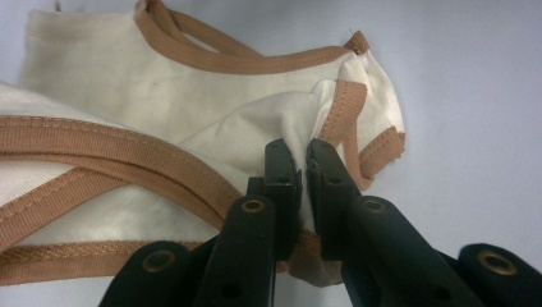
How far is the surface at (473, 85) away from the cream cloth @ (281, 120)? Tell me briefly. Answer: It comes to 10.2 centimetres.
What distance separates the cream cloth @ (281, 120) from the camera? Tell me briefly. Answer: It's 11.0 centimetres away.
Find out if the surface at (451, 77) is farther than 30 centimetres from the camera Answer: No.
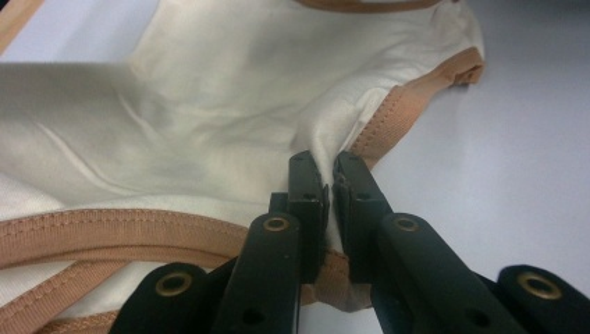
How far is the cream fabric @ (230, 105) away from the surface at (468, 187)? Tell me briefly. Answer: It comes to 15.3 centimetres.
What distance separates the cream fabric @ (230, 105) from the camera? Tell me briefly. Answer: It's 20.8 centimetres away.
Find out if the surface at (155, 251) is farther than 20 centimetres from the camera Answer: No.
